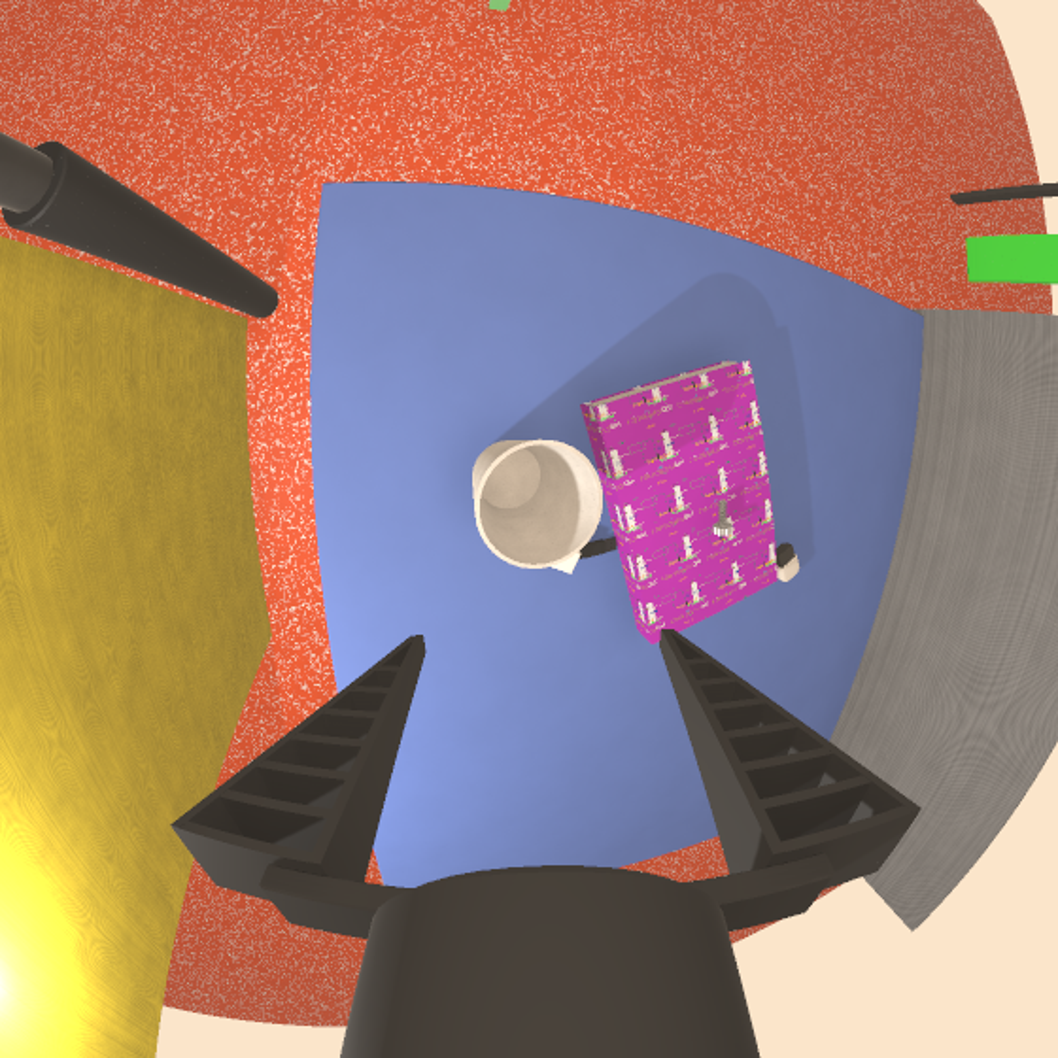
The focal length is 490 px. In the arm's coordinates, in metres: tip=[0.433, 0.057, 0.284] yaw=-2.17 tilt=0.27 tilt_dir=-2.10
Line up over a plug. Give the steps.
Plug: at (597, 546)
Where the gripper would land: (454, 480)
Gap right in the image ≈ 0.126 m
Gap up in the image ≈ -0.073 m
Image right, in the arm's axes = (cos(yaw), sin(yaw)) = (cos(-2.17), sin(-2.17)) = (-0.564, -0.826)
Image up, in the arm's axes = (-sin(yaw), cos(yaw)) = (0.826, -0.564)
Move = gap right × image right + gap up × image up = 0.126 × (-0.564, -0.826) + (-0.073) × (0.826, -0.564) = (-0.131, -0.063) m
Goal = tip + move = (0.433, 0.057) + (-0.131, -0.063) = (0.302, -0.006) m
Length of the move = √((-0.131)² + (-0.063)²) = 0.145 m
Lined up before the move (within 0.02 m)? 0.145 ≥ 0.02, so no
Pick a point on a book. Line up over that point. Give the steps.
Book: at (681, 488)
Where the gripper would land: (454, 480)
Gap right in the image ≈ 0.197 m
Gap up in the image ≈ -0.017 m
Image right, in the arm's axes = (cos(yaw), sin(yaw)) = (cos(-2.17), sin(-2.17)) = (-0.564, -0.826)
Image up, in the arm's axes = (-sin(yaw), cos(yaw)) = (0.826, -0.564)
Move = gap right × image right + gap up × image up = 0.197 × (-0.564, -0.826) + (-0.017) × (0.826, -0.564) = (-0.125, -0.153) m
Goal = tip + move = (0.433, 0.057) + (-0.125, -0.153) = (0.308, -0.096) m
Length of the move = √((-0.125)² + (-0.153)²) = 0.198 m
Lined up before the move (within 0.02 m)? 0.198 ≥ 0.02, so no
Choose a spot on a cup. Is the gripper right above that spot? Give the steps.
Cup: at (535, 501)
Where the gripper would land: (454, 480)
Gap right in the image ≈ 0.066 m
Gap up in the image ≈ -0.022 m
Image right, in the arm's axes = (cos(yaw), sin(yaw)) = (cos(-2.17), sin(-2.17)) = (-0.564, -0.826)
Image up, in the arm's axes = (-sin(yaw), cos(yaw)) = (0.826, -0.564)
Move = gap right × image right + gap up × image up = 0.066 × (-0.564, -0.826) + (-0.022) × (0.826, -0.564) = (-0.055, -0.042) m
Goal = tip + move = (0.433, 0.057) + (-0.055, -0.042) = (0.378, 0.015) m
Length of the move = √((-0.055)² + (-0.042)²) = 0.069 m
Lined up (within 0.02 m)? 0.069 ≥ 0.02, so no
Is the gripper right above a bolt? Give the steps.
Bolt: at (722, 520)
Where the gripper would land: (454, 480)
Gap right in the image ≈ 0.237 m
Gap up in the image ≈ -0.048 m
Image right, in the arm's axes = (cos(yaw), sin(yaw)) = (cos(-2.17), sin(-2.17)) = (-0.564, -0.826)
Image up, in the arm's axes = (-sin(yaw), cos(yaw)) = (0.826, -0.564)
Move = gap right × image right + gap up × image up = 0.237 × (-0.564, -0.826) + (-0.048) × (0.826, -0.564) = (-0.173, -0.169) m
Goal = tip + move = (0.433, 0.057) + (-0.173, -0.169) = (0.260, -0.112) m
Length of the move = √((-0.173)² + (-0.169)²) = 0.242 m
Lined up (within 0.02 m)? 0.242 ≥ 0.02, so no
